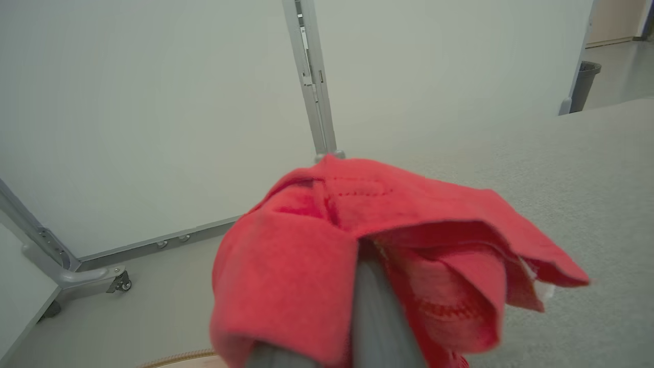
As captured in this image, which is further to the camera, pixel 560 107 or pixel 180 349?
pixel 560 107

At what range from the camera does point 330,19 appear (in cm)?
68.8

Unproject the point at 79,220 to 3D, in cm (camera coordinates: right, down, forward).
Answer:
(-83.1, 12.6, 80.7)

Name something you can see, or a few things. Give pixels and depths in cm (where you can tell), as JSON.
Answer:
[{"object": "cloth", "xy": [357, 230]}, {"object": "dark bin", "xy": [583, 81], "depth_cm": 95.5}]

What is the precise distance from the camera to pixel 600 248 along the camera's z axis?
25.2 centimetres

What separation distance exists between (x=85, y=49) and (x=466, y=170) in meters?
0.93

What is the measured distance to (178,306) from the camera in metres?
0.72

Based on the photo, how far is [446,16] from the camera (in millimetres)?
734

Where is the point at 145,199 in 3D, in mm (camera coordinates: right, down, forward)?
(-606, 57, 825)

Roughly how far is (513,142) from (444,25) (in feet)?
1.63

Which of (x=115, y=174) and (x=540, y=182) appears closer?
(x=540, y=182)

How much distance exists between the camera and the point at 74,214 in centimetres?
79.5

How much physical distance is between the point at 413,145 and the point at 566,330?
776 millimetres

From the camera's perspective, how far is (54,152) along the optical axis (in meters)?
0.70

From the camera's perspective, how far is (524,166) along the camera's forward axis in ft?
1.28

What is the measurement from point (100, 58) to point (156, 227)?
21.55 inches

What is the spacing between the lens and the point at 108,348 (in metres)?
0.64

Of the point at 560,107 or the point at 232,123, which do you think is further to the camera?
the point at 560,107
